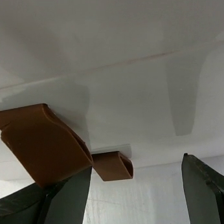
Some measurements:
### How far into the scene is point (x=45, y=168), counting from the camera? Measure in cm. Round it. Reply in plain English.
The distance between the lens and point (x=45, y=168) is 9 cm.

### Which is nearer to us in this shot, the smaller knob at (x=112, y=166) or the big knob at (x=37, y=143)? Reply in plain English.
In this photo, of the smaller knob at (x=112, y=166) and the big knob at (x=37, y=143), the one closer to the camera is the big knob.

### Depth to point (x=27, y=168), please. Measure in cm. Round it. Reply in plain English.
The range from the camera to point (x=27, y=168) is 9 cm.

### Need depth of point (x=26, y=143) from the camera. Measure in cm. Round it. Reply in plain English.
Seen from the camera, point (x=26, y=143) lies at a depth of 9 cm.

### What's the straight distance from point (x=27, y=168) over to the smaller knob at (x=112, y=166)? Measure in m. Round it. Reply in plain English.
The segment joining point (x=27, y=168) and the smaller knob at (x=112, y=166) has a length of 0.06 m.

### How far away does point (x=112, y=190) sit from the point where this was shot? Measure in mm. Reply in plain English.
The range from the camera to point (x=112, y=190) is 199 mm.

